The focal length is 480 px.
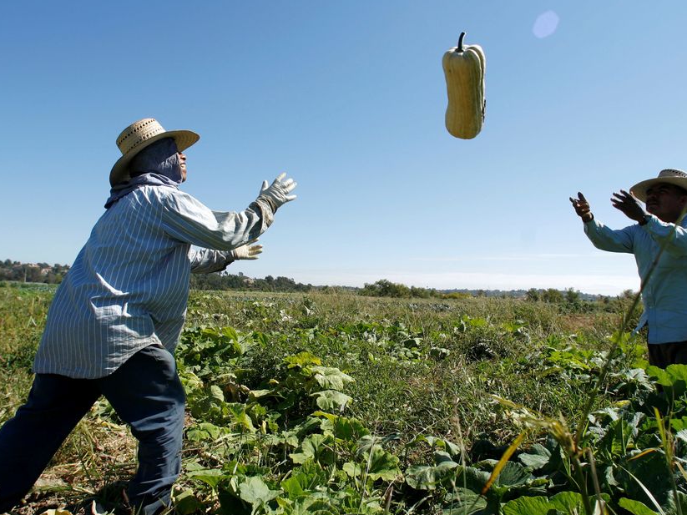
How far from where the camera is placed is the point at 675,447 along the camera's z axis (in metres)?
1.46

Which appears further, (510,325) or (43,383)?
(510,325)

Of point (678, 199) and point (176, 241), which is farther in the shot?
point (678, 199)

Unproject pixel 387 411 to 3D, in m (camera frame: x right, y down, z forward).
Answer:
(0.30, 1.01, 3.12)

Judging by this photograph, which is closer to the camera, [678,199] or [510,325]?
[678,199]

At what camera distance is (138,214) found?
2226 mm

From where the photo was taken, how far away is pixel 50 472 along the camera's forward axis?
2661 millimetres

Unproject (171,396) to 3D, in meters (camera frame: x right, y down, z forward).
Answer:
(-0.76, 0.62, 2.21)

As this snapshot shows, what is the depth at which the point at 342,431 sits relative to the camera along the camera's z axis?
8.20 feet

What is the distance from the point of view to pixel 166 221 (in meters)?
2.23

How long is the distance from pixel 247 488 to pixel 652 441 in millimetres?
1519

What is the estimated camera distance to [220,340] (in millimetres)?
4769

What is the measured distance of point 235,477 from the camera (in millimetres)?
1955

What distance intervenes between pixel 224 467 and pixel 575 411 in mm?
1920

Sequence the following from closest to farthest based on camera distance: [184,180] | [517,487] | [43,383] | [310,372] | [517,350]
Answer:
[517,487], [43,383], [184,180], [310,372], [517,350]

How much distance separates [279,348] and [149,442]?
237 centimetres

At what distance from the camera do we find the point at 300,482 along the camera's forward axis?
1.88 m

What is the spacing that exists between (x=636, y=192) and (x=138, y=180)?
145 inches

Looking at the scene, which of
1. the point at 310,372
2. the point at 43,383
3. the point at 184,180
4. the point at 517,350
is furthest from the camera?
the point at 517,350

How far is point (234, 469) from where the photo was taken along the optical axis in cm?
207

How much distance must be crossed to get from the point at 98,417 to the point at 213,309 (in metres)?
5.60

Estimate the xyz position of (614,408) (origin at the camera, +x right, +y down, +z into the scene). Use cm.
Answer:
(128, 71, 213)

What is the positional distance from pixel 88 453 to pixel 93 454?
110 millimetres
